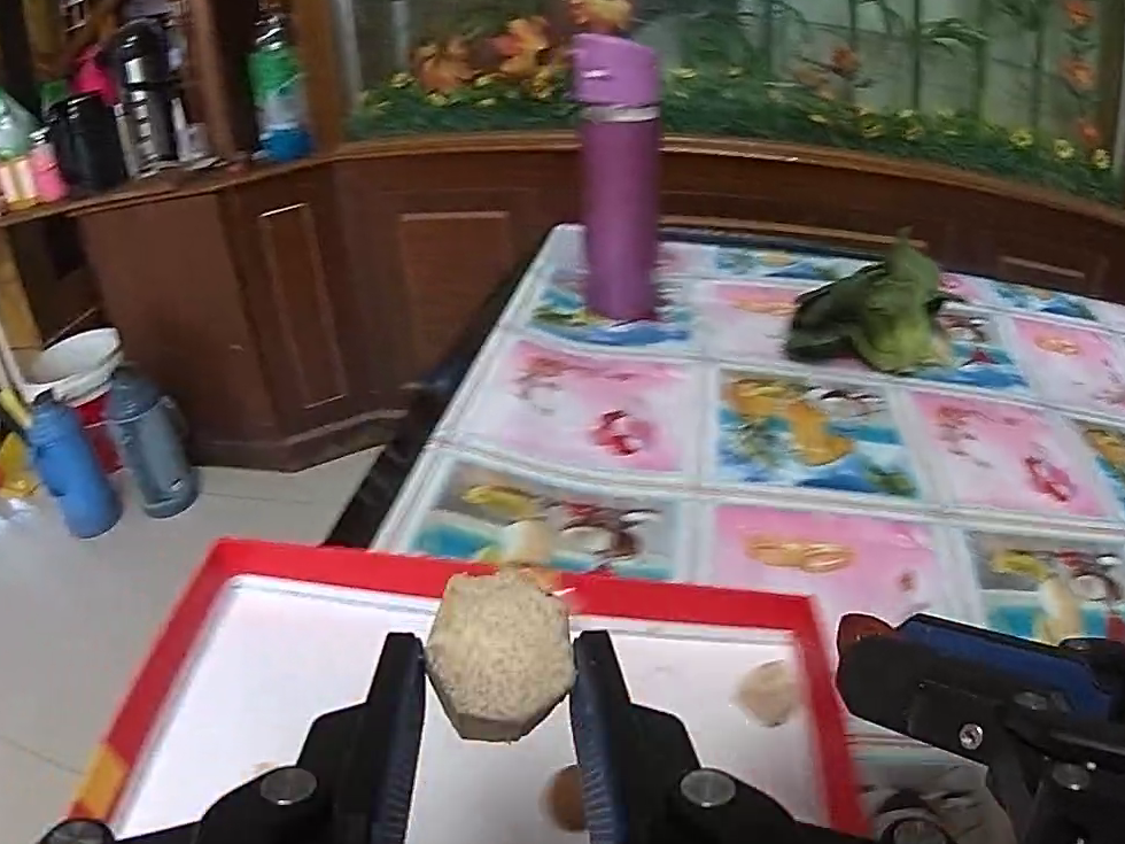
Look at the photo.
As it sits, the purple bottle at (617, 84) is 20.7 centimeters tall.
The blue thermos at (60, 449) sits 138.9 centimeters from the camera.
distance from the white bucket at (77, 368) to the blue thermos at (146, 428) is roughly 34.7 centimeters
